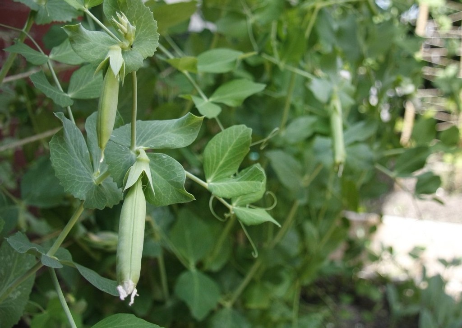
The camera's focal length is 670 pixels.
The actual length of the green leaf @ (149,140) is close to 5.4 cm.
Taking its longest dimension, the large green leaf @ (80,168) measures about 5.3 cm.
